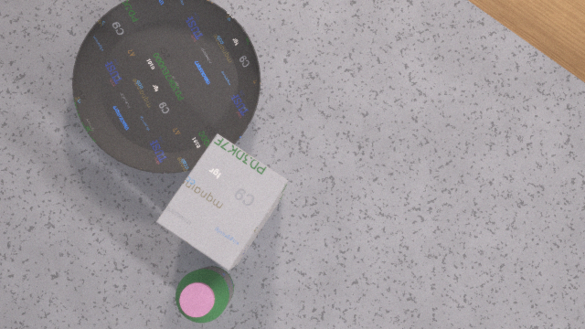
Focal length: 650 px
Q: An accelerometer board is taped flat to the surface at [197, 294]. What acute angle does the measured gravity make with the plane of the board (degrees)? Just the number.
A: 90
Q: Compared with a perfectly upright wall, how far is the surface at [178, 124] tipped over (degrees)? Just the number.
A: 90
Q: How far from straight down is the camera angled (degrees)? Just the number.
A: 8
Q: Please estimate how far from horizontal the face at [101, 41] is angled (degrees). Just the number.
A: 36
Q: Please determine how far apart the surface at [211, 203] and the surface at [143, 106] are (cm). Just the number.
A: 23.8
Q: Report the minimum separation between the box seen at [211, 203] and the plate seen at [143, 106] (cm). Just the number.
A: 0.6
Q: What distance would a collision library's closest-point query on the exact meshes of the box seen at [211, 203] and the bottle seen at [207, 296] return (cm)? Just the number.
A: 1.3
